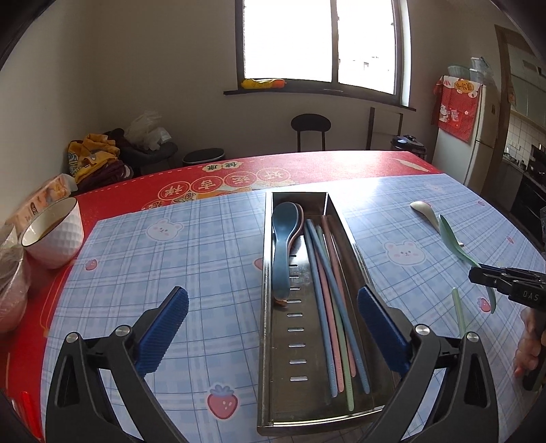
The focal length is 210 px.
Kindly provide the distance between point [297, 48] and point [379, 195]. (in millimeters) 1313 mm.
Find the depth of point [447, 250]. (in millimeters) 243 mm.
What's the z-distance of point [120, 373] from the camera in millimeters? 39 mm.
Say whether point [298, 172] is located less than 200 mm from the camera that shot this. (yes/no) No.
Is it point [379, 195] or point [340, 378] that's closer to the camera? Point [340, 378].
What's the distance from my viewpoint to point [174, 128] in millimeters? 1026 mm.
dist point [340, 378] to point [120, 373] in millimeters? 155 mm.
